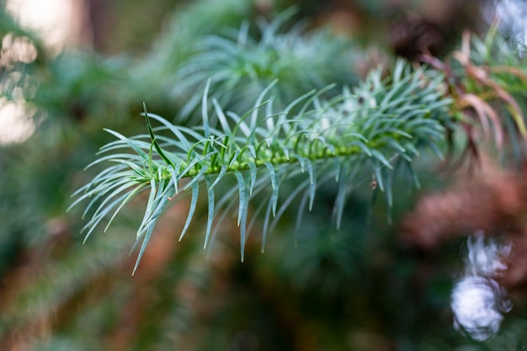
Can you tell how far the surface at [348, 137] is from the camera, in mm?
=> Estimated at 336 mm.
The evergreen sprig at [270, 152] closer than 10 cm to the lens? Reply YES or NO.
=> NO
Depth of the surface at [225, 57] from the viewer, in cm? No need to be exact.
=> It's roughly 45 cm from the lens.
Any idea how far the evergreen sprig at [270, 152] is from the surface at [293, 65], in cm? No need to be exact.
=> I get 13 cm.
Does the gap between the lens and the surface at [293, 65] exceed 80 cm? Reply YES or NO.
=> NO
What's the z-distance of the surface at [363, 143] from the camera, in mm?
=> I'd say 335 mm.
